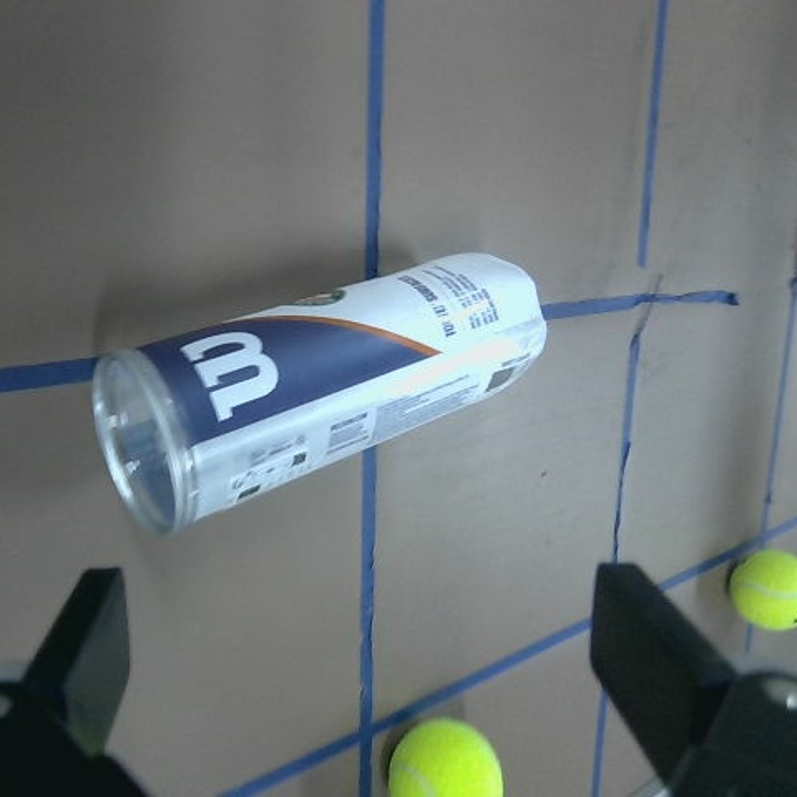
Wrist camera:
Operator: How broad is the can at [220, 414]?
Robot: roughly 2.7 inches
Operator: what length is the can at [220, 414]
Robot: roughly 8.5 inches
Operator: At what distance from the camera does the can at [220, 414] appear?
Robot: roughly 11.2 inches
